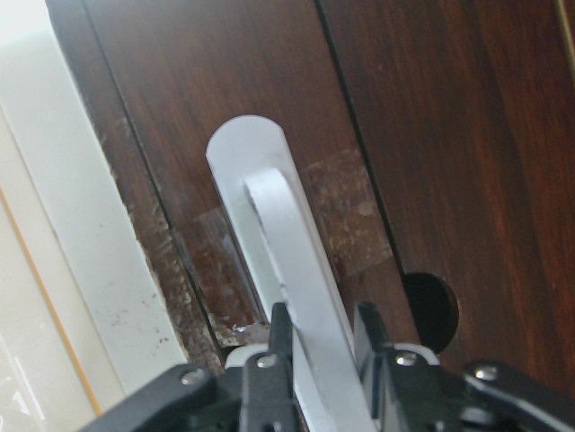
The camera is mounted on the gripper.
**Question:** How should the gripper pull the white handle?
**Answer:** Close the jaws around the raised grip and pull gently and steadily, since it may only be stuck on with tape.

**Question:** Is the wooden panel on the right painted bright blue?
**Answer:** No, the wooden panel on the right is dark reddish-brown.

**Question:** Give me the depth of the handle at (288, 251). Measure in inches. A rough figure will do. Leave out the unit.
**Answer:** 5

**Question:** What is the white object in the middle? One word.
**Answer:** Handle

